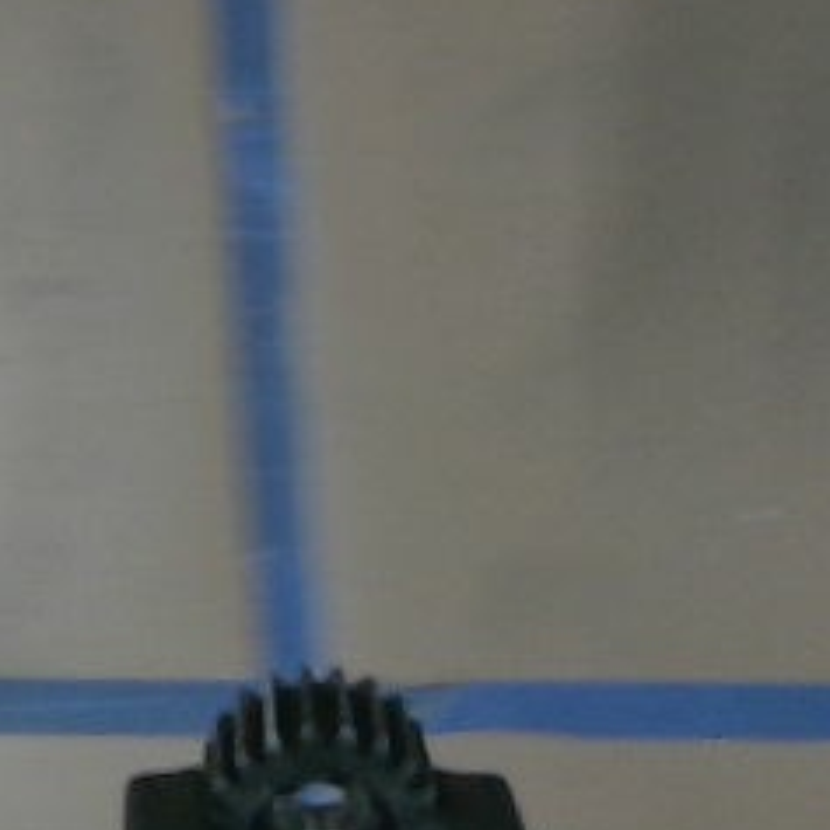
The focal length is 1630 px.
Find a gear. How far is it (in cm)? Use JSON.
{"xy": [316, 765], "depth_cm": 15.4}
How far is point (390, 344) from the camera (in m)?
0.242
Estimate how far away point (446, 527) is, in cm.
24.8
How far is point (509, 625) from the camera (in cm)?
25.2
